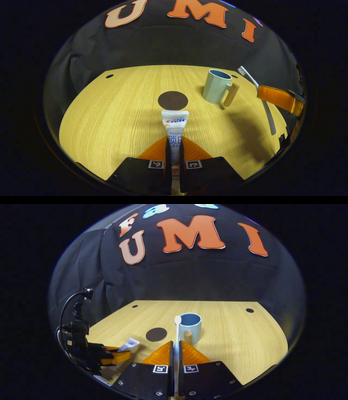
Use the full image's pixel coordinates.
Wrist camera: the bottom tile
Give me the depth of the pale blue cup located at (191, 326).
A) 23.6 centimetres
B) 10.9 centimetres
A

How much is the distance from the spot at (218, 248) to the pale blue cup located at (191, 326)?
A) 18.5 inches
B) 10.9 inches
A

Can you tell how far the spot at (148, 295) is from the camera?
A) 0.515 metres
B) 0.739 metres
B

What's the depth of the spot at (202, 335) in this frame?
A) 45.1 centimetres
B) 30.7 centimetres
B

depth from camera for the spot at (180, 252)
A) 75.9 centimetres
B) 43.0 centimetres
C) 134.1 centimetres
B

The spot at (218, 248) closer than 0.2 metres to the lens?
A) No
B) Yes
A

